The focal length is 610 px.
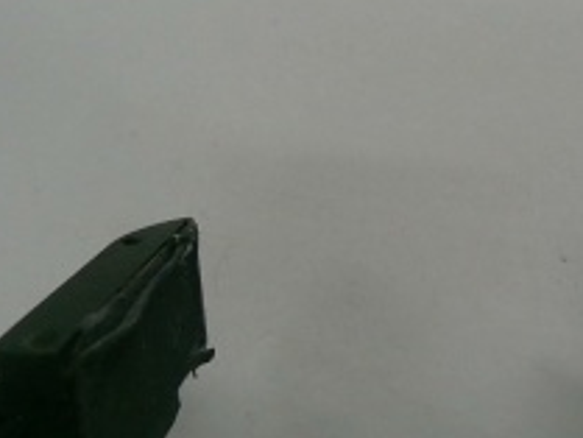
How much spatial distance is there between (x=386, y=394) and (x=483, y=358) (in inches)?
0.91

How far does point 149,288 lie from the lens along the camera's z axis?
0.269 feet

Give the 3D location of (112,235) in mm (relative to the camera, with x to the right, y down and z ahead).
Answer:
(-42, 4, 157)

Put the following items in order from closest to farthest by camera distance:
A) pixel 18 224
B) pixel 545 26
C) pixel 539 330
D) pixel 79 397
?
1. pixel 79 397
2. pixel 539 330
3. pixel 18 224
4. pixel 545 26

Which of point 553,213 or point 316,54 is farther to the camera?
point 316,54

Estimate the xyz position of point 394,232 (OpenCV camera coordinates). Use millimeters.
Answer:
(26, 3, 150)

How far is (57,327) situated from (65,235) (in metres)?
0.093

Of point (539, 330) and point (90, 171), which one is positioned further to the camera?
point (90, 171)

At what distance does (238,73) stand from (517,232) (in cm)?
9.6

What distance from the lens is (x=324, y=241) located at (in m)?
0.151

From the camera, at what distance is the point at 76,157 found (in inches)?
6.86

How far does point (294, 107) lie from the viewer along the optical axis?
0.178 m

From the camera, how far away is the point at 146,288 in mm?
82

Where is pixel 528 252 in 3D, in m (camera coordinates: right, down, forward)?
(0.058, 0.008, 0.142)

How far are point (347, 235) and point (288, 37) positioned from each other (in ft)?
0.258

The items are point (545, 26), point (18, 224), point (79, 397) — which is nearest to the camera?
point (79, 397)

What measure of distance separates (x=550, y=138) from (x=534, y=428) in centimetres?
8.3

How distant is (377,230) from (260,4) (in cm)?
10.0

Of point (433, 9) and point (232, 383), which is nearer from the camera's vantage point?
point (232, 383)

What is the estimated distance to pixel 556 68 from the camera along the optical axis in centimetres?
17.7

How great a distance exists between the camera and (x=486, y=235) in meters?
0.146

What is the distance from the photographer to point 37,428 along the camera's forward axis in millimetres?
69

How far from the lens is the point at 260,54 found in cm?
19.3
